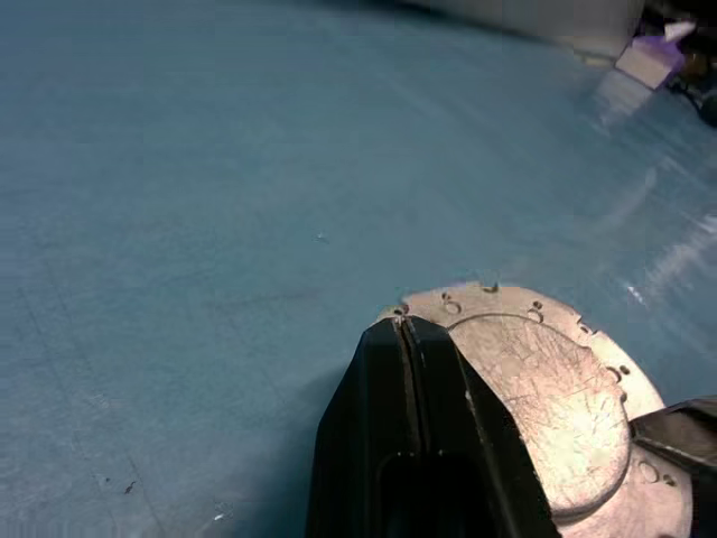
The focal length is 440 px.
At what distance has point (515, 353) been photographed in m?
0.108

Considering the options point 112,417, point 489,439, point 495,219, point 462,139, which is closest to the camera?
point 489,439

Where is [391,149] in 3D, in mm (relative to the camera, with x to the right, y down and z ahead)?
(21, -77, 280)

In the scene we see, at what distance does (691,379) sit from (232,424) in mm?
242

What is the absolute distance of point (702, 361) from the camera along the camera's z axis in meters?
0.251

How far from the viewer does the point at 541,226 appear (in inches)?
11.36

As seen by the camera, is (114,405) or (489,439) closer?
(489,439)

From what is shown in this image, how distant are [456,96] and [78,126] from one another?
302 millimetres

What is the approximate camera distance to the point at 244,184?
0.677ft

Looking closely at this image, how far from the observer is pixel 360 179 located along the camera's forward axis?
0.790ft

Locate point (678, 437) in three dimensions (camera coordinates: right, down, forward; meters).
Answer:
(0.074, 0.039, 0.101)

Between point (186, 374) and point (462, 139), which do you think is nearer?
point (186, 374)

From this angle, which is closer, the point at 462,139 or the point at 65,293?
the point at 65,293

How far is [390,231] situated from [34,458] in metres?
0.162

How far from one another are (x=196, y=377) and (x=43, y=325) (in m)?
0.047

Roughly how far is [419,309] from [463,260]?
0.389ft

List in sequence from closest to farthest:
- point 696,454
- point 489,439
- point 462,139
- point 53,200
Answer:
point 489,439 < point 696,454 < point 53,200 < point 462,139

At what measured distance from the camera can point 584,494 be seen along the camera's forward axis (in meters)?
0.087

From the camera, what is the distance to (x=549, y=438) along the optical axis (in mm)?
92

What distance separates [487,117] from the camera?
38.4 centimetres

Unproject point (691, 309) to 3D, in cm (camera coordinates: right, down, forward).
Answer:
(22.0, 2.5, 28.7)

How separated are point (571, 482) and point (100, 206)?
0.175 m

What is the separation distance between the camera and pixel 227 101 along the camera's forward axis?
0.815ft
